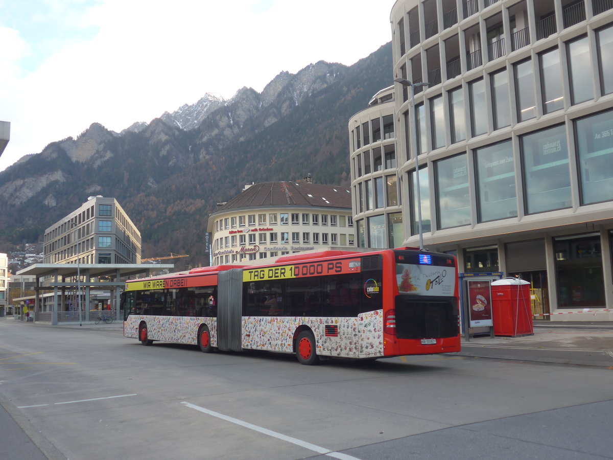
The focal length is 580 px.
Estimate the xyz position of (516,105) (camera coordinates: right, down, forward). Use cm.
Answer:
(1138, -676, 3131)

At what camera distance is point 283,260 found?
687 inches

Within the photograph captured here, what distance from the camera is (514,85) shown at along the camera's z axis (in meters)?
31.5

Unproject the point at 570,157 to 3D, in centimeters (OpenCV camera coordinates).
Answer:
(1293, -353, 2828)

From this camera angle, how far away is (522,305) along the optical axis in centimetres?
2191

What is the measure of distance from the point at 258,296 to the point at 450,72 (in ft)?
78.4

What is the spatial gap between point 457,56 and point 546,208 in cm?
1237

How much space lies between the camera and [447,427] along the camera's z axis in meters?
7.09

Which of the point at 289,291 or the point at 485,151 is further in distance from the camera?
the point at 485,151

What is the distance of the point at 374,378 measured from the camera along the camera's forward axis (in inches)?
489

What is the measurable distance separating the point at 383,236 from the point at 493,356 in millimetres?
38168

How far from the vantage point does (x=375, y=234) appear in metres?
55.8

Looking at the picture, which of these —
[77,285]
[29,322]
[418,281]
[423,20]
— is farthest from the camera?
[29,322]

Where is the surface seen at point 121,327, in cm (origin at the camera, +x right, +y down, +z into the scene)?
(-1656, 873, 5188)

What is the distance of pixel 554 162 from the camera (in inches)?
1155

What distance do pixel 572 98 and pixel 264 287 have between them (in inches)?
787

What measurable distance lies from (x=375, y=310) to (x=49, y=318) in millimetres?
64750

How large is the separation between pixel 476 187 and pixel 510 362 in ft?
63.2

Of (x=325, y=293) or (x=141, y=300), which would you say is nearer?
(x=325, y=293)

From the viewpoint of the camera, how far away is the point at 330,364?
1582 centimetres

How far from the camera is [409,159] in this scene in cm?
3853

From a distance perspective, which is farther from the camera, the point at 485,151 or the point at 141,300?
the point at 485,151

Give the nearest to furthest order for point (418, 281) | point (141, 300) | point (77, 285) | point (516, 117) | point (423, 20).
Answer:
point (418, 281)
point (141, 300)
point (516, 117)
point (423, 20)
point (77, 285)
